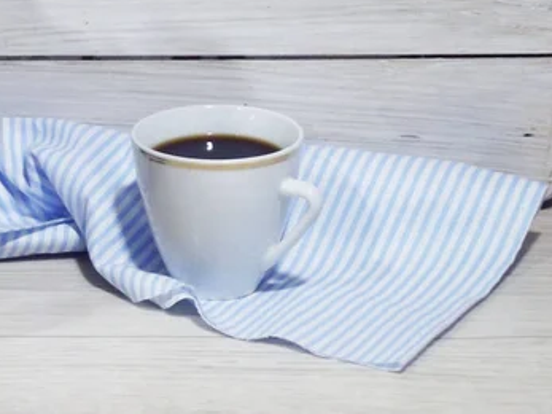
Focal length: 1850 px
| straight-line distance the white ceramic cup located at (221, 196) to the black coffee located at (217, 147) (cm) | 5.5 |
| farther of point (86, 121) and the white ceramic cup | point (86, 121) |
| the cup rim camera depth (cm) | 75.9 |
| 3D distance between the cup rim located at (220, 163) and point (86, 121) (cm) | 16.5 |
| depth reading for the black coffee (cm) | 81.7 |
